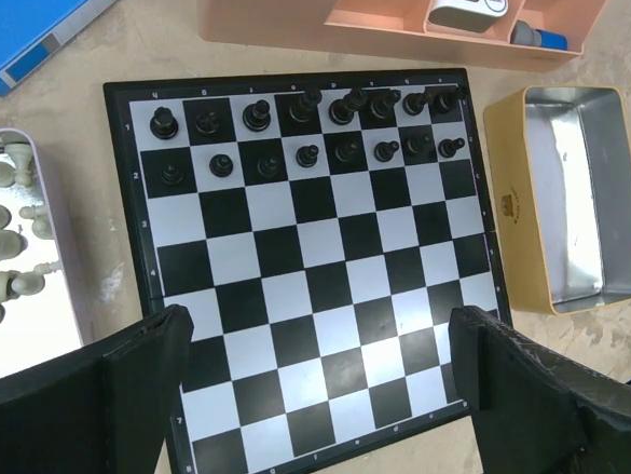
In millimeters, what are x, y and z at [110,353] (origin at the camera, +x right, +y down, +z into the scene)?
(-43, 25, 101)

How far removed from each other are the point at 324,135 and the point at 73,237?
0.588ft

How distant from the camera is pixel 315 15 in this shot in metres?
0.312

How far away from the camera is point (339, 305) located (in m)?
0.338

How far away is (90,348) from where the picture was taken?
4.16 inches

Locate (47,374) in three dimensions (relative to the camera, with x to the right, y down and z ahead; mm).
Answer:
(-50, 26, 90)

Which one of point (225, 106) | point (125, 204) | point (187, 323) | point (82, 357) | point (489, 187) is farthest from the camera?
point (489, 187)

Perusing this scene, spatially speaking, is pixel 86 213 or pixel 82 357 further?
pixel 86 213

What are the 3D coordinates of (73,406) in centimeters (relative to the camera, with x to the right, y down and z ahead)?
(-4.4, 3.1, 8.7)

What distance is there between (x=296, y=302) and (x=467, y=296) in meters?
0.144

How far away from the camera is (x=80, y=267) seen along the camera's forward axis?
0.299 metres

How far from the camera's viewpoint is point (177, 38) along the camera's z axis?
0.335m

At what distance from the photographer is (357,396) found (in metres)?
0.337

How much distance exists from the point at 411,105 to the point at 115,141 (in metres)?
0.215

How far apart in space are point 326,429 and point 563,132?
34.6cm

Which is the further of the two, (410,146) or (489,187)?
(489,187)

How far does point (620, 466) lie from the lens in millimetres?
59

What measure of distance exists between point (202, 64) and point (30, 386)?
29.8cm

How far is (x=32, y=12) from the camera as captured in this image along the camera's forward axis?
293mm

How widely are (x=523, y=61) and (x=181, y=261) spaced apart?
33.4 cm

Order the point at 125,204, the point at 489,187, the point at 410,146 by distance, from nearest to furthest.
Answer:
1. the point at 125,204
2. the point at 410,146
3. the point at 489,187

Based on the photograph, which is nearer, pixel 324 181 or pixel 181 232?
pixel 181 232

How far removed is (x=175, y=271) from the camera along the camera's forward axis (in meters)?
0.308
